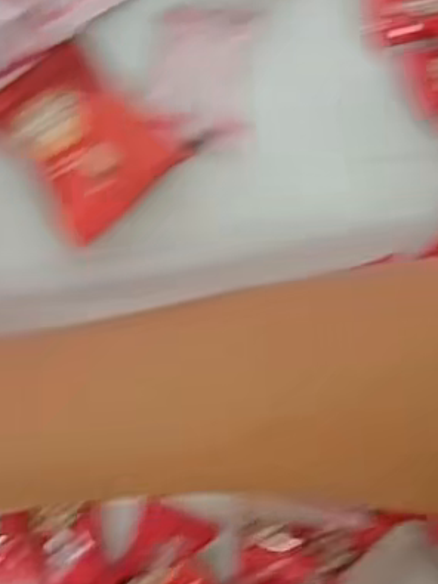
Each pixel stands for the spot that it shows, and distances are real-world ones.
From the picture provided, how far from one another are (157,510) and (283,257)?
0.332ft

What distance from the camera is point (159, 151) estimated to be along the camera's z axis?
0.32 metres

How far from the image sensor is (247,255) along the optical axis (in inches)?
12.61

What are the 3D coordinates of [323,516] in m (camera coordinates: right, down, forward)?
(0.035, 0.072, 0.279)

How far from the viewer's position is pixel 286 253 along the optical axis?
32.1cm

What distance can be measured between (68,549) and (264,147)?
0.16m

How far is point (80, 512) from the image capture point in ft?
0.96

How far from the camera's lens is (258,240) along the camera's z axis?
12.66 inches

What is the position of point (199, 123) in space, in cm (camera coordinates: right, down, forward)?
(-0.7, -6.6, 31.9)

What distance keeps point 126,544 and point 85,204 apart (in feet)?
0.39

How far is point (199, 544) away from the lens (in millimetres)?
288

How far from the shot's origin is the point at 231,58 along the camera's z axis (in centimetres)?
32.0

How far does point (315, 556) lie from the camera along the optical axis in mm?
280

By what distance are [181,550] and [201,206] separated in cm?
12.2

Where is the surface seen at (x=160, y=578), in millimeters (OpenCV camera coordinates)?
(-18, 92, 285)

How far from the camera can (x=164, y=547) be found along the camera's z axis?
286mm

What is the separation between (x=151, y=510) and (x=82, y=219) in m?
0.11

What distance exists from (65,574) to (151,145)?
0.15 metres
